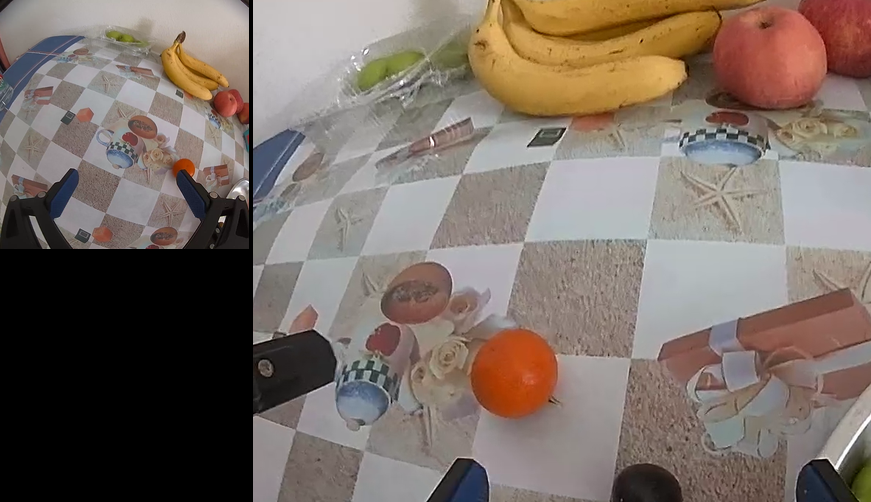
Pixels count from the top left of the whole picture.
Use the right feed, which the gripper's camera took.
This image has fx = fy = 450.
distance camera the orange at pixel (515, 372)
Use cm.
Approximately 16.7cm

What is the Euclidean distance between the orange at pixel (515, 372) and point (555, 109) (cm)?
Approximately 19.2cm

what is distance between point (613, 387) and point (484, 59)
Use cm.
Approximately 25.6cm

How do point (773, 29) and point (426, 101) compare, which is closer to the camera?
Point (773, 29)

